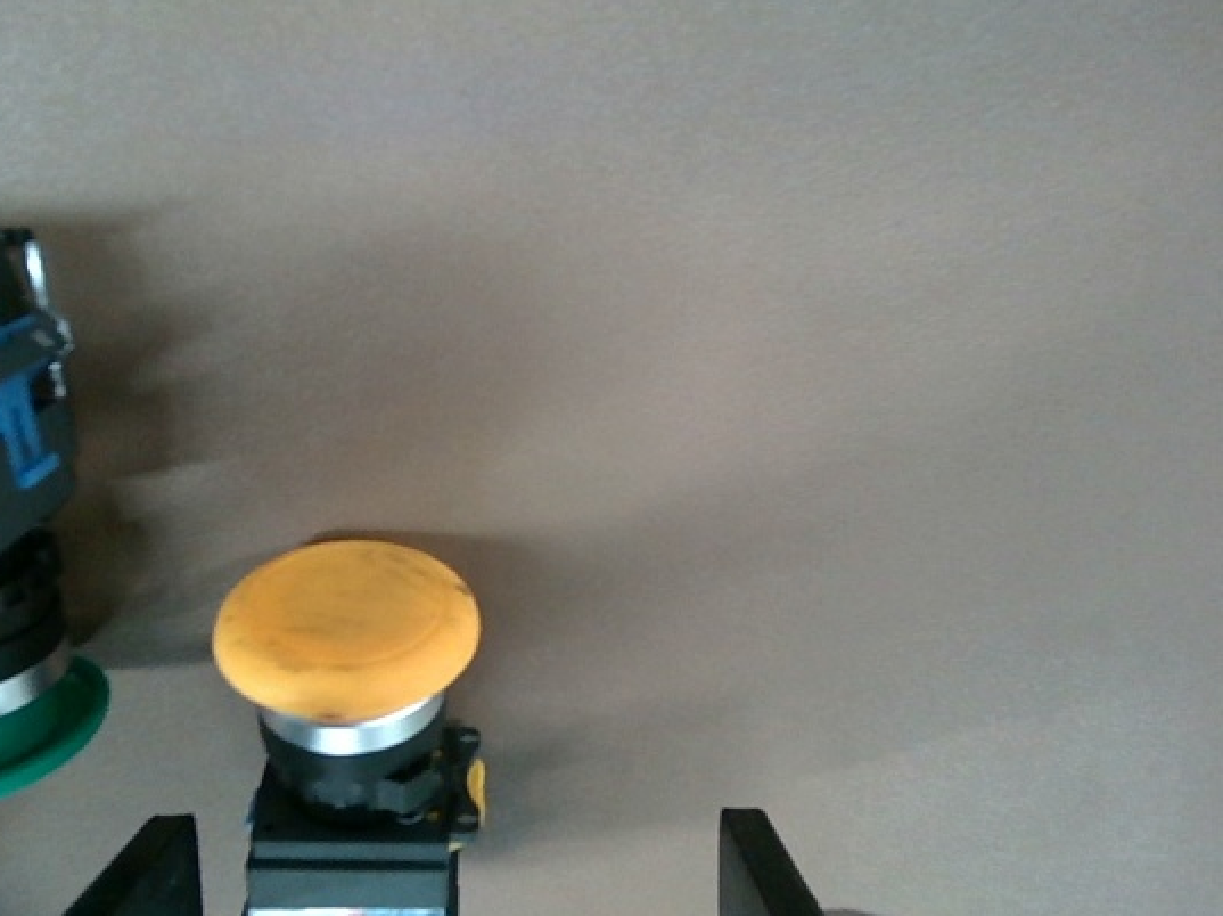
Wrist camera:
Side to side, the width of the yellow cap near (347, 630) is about 4 cm.
